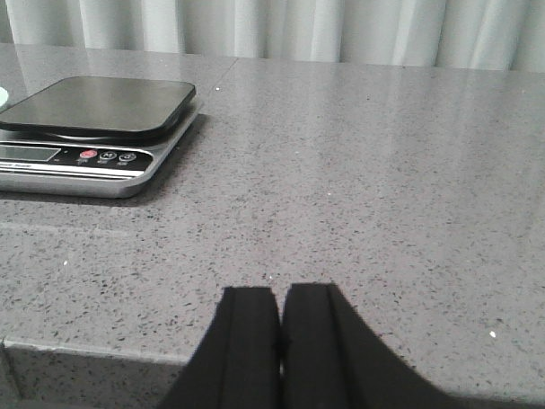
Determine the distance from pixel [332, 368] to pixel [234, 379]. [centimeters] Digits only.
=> 1.7
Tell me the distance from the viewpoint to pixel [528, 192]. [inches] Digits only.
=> 13.6
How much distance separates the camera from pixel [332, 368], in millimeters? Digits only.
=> 77
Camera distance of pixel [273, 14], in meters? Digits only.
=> 0.753
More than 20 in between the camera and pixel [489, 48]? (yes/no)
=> Yes
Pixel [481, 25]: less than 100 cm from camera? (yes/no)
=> Yes
